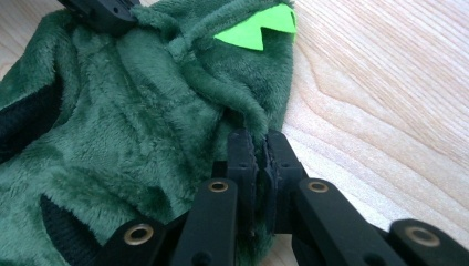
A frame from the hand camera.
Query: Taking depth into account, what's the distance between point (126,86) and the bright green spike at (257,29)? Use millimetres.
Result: 61
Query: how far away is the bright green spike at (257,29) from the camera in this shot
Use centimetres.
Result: 10
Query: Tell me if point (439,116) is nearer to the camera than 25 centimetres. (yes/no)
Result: Yes
